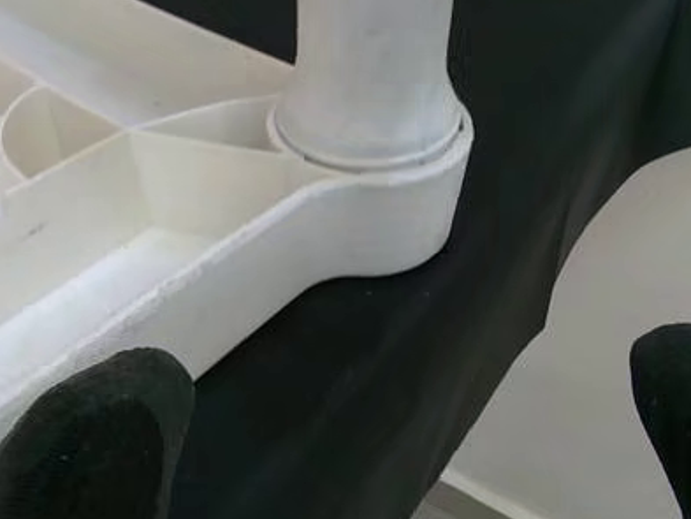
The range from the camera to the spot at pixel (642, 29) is 370 mm.
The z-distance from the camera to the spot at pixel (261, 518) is 156 mm.
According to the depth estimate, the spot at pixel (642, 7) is 383 mm from the camera.
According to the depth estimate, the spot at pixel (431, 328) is 205 mm from the camera.
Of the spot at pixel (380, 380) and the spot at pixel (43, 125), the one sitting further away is the spot at pixel (43, 125).
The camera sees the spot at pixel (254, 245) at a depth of 174 mm.
